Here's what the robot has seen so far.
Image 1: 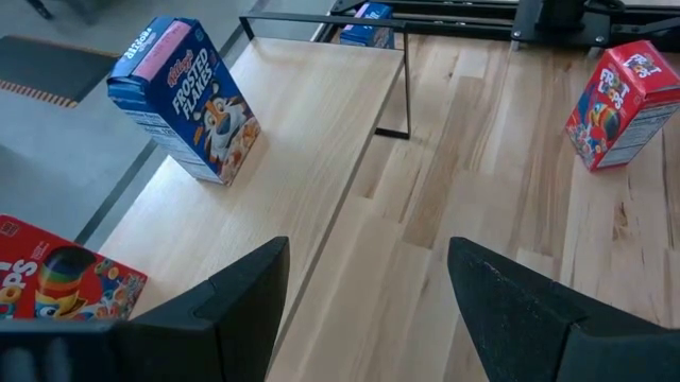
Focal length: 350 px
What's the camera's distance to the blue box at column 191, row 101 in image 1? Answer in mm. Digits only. 254
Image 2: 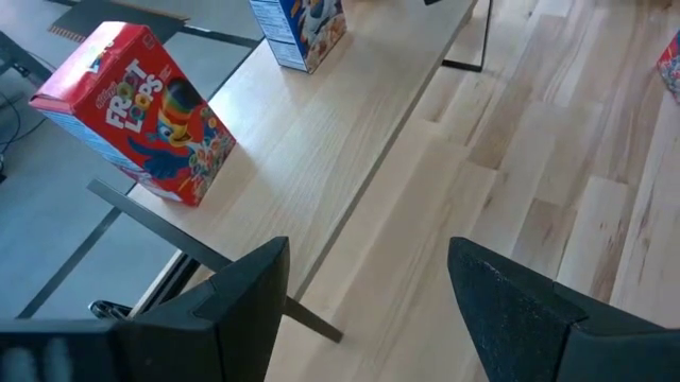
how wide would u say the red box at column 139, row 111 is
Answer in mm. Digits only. 80
